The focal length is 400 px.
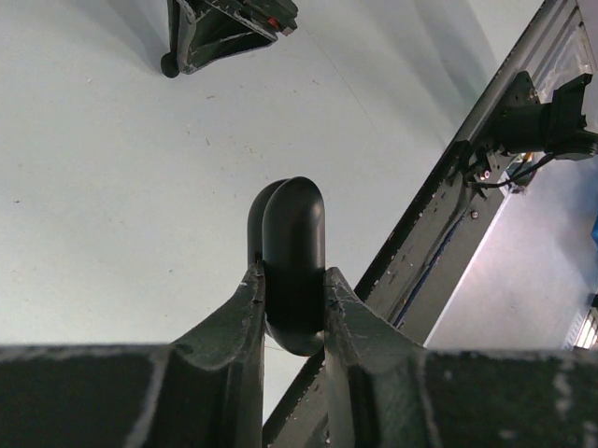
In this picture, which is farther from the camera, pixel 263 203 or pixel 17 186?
pixel 17 186

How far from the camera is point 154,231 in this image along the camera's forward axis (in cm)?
32.0

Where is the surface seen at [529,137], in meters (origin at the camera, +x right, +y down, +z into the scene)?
(0.297, -0.112, 0.511)

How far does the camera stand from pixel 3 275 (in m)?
0.268

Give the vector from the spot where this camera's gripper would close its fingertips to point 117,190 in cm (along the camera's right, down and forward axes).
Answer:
(-13.7, -4.4, 15.4)

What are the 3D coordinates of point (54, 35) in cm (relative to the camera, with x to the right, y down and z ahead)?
(-16.7, -12.9, 27.4)

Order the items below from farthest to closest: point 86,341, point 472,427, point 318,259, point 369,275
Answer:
point 369,275 > point 86,341 > point 318,259 > point 472,427

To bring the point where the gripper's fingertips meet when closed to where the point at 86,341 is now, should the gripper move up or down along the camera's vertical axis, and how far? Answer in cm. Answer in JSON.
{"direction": "down", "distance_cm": 6.8}

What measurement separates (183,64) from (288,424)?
343 millimetres

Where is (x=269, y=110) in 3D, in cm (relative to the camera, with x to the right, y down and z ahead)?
(-2.7, -10.4, 36.8)

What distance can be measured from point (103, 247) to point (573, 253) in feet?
2.523

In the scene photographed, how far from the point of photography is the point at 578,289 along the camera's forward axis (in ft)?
2.428

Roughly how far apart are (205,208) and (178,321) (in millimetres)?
97

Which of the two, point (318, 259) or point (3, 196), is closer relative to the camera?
point (318, 259)

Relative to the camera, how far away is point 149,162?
1.031 ft

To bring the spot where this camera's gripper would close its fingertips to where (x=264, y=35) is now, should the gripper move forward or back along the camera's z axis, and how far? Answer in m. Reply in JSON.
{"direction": "forward", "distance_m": 0.117}

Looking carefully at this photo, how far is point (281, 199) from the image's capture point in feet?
0.453

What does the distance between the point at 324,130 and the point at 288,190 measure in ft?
0.911

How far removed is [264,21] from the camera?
0.252 m

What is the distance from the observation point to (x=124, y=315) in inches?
12.26

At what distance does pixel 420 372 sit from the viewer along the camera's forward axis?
4.0cm

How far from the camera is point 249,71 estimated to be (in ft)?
1.163

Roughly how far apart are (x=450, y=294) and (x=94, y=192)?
43.4 cm

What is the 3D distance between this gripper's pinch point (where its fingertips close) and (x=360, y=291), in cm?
30.8

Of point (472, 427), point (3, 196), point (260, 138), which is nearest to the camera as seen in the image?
point (472, 427)

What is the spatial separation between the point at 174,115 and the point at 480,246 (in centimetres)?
44.0

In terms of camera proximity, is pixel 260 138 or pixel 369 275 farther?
pixel 369 275
